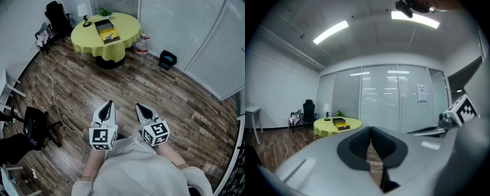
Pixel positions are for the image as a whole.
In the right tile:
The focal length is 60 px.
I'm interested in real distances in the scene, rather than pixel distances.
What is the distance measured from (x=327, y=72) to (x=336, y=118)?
223.4 cm

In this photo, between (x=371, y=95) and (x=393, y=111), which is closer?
(x=393, y=111)

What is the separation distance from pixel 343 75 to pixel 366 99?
1232 mm

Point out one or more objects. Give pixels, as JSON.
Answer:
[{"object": "box", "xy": [341, 126]}]

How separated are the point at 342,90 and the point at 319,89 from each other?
137.9 cm

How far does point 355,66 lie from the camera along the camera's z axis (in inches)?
70.94

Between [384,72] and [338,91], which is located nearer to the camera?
[384,72]

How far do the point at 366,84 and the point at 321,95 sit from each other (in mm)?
2014

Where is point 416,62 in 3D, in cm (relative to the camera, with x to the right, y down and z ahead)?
(160.1, -115.6, 139.9)

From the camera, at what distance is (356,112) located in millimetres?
1620

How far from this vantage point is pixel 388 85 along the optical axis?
4.968 ft

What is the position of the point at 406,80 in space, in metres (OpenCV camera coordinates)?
(1.074, -0.477, 1.423)

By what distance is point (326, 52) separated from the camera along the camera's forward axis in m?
1.567

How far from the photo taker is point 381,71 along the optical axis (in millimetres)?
1612

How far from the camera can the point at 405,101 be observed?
1364 millimetres

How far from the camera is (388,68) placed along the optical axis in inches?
62.08

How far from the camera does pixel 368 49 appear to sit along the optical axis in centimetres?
180.8

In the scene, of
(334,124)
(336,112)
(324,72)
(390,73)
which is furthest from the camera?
(324,72)
